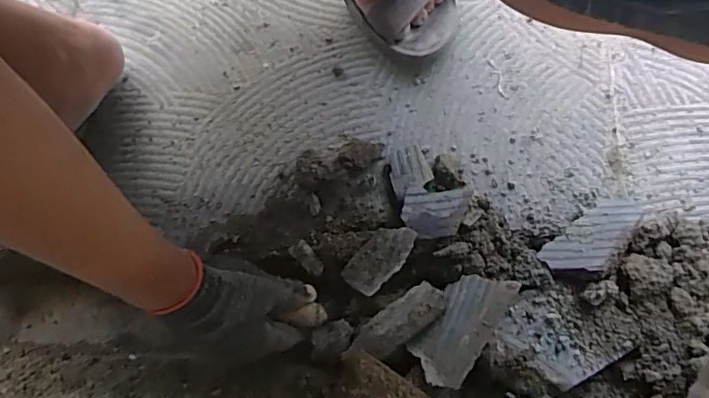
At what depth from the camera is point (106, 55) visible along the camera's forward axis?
55.3 cm

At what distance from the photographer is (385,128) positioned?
0.576m

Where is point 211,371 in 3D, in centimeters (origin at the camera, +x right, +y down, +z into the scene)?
(-13.6, 16.6, 53.0)

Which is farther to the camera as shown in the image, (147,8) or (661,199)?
(147,8)

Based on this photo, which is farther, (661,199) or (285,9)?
(285,9)

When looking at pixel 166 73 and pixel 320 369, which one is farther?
pixel 166 73

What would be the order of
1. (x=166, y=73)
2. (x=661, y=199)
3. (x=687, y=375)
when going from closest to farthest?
1. (x=687, y=375)
2. (x=661, y=199)
3. (x=166, y=73)

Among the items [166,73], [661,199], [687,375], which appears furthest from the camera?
[166,73]

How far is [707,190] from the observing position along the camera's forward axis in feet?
1.737

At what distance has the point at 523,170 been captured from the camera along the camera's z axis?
552 millimetres

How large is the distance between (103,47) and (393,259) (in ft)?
1.152

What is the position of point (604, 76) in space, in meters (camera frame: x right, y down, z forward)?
(0.267, -0.131, 0.570)

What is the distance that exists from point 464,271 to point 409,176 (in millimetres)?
110

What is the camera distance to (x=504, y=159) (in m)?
0.557

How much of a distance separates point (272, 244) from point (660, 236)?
37.7 centimetres

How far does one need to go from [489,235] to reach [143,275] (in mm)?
310

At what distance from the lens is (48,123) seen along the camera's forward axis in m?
0.327

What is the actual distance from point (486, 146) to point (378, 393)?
0.268m

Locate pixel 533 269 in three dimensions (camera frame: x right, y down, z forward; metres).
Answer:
(0.169, 0.066, 0.506)

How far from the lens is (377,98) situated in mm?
586

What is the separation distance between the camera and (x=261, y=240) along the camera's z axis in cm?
55.3

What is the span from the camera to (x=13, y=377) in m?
0.552

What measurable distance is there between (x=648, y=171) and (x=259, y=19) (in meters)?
0.448
